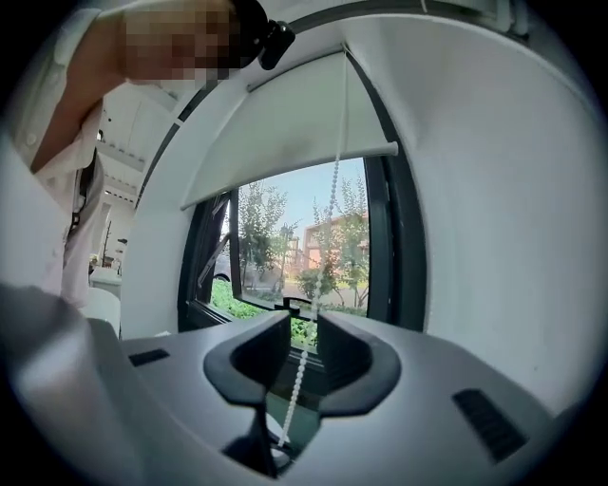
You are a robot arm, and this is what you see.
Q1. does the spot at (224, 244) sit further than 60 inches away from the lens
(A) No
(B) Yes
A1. A

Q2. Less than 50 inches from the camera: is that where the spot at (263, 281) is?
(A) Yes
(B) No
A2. A

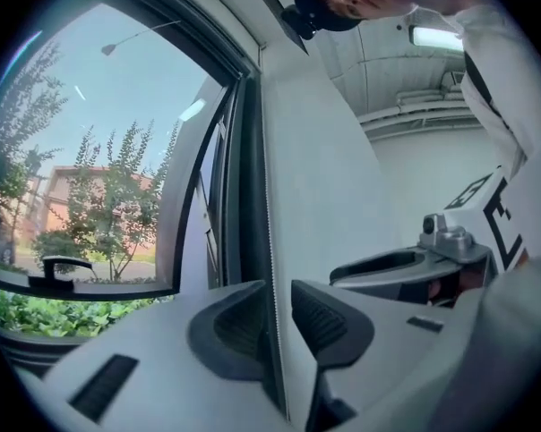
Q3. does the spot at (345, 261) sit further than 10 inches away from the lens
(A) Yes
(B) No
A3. B

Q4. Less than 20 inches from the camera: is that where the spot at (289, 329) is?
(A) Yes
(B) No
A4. A

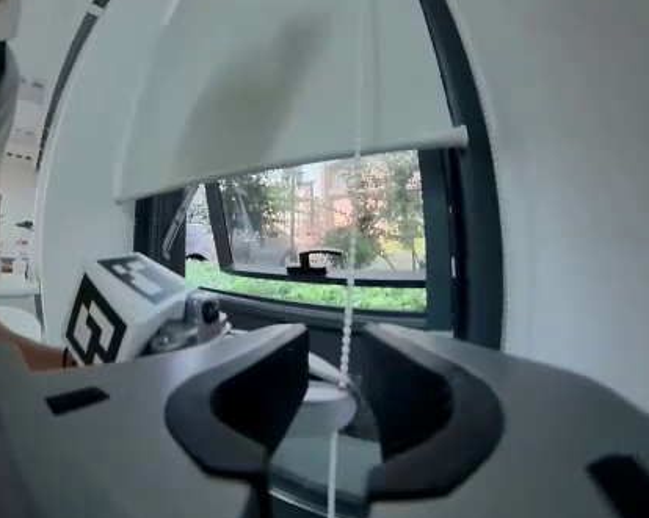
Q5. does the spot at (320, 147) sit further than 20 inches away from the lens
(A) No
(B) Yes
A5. A

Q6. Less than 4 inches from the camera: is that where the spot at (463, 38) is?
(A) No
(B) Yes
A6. A

